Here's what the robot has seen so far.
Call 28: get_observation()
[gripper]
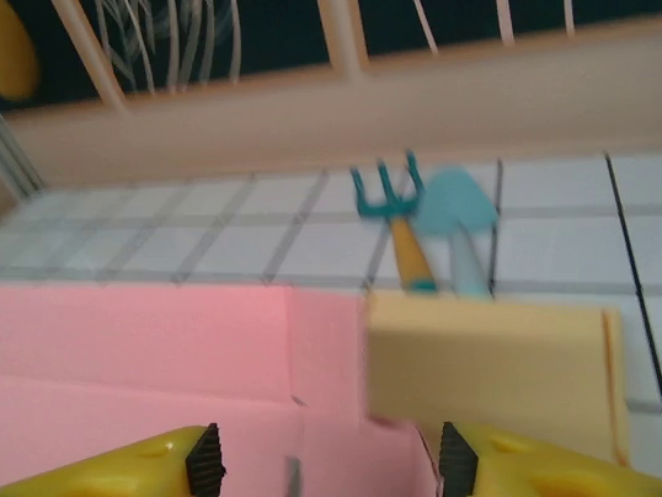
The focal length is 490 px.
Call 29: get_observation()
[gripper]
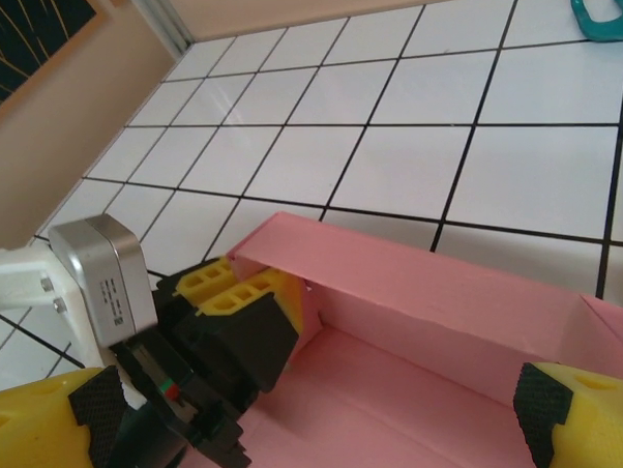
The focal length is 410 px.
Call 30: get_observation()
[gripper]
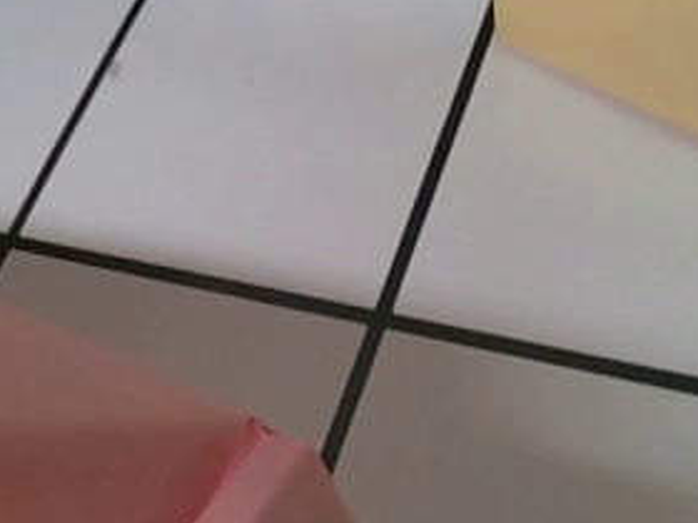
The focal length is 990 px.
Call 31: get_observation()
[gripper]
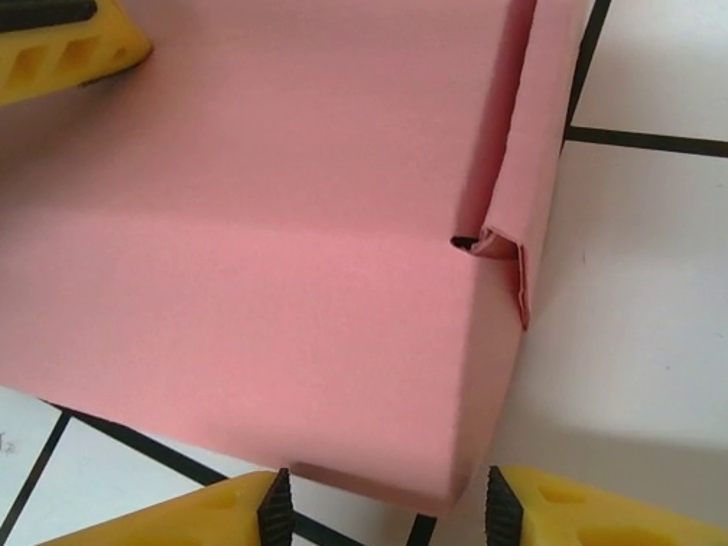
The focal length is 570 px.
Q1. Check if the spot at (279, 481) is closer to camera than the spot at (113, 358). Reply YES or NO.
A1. YES

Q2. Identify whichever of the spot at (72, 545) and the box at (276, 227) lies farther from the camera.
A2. the box at (276, 227)

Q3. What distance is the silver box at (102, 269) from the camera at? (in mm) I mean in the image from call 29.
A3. 145mm

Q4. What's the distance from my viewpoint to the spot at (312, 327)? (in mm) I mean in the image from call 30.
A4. 209mm

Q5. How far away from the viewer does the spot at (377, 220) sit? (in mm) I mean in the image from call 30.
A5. 219mm

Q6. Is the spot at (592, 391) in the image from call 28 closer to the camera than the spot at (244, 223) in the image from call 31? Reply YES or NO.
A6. NO

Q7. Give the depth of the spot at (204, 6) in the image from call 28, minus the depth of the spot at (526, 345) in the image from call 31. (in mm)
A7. 448mm

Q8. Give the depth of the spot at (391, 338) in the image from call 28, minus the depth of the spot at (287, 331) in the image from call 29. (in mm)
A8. 85mm

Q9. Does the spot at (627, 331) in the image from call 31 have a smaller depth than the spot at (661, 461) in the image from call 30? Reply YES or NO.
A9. YES

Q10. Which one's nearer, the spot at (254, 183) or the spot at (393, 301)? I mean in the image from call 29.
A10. the spot at (393, 301)

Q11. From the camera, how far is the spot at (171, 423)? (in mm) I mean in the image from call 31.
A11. 104mm

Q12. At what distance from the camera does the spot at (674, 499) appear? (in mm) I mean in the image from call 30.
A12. 174mm

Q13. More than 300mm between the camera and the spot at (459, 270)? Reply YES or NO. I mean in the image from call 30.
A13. NO

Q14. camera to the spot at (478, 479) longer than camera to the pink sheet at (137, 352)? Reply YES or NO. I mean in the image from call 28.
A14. NO

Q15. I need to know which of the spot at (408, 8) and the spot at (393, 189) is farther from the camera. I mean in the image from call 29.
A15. the spot at (408, 8)

